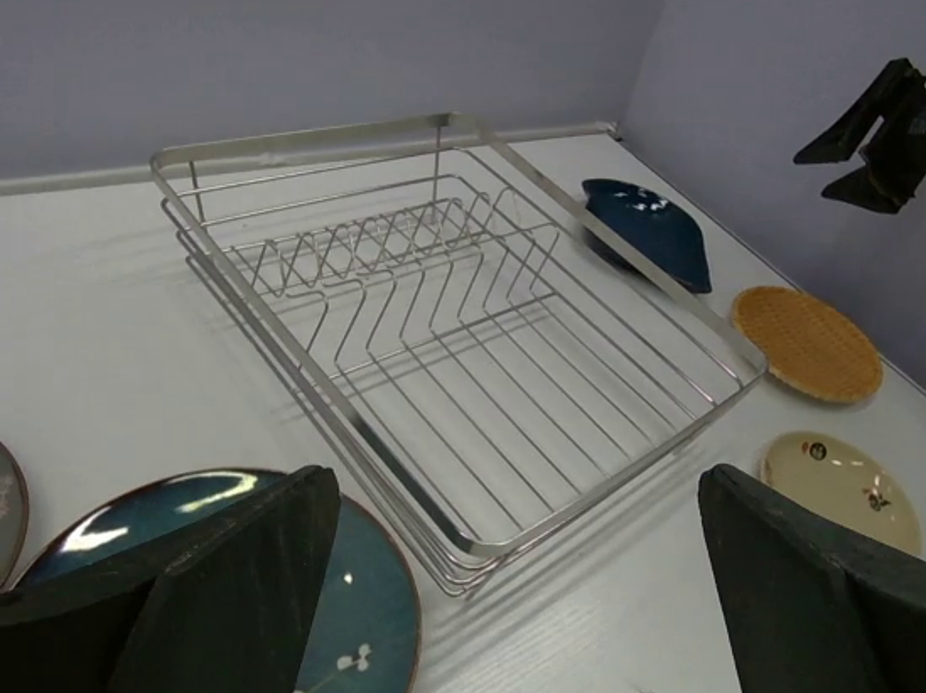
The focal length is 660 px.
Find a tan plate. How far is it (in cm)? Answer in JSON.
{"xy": [812, 467], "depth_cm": 60.7}
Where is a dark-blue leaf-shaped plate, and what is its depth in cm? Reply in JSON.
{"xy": [638, 214], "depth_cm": 79.0}
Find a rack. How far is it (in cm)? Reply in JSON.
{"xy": [489, 375], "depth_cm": 57.3}
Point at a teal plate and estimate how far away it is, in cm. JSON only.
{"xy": [355, 683], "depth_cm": 36.4}
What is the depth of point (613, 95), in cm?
100.2
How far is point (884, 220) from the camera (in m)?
0.798
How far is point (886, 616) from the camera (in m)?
0.071
